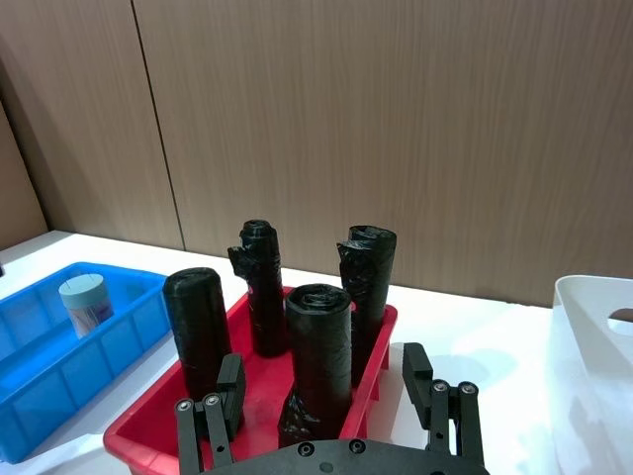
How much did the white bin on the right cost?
Can't tell from the photo
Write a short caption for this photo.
Robot gripper above bins on a white table
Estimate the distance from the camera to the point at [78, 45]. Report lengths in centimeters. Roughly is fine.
66 centimetres.
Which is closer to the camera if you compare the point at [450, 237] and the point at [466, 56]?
The point at [466, 56].
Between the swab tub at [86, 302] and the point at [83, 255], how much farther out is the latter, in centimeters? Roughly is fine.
30 centimetres.
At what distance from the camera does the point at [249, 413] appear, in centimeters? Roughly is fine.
39 centimetres.
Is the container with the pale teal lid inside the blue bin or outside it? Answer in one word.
Inside
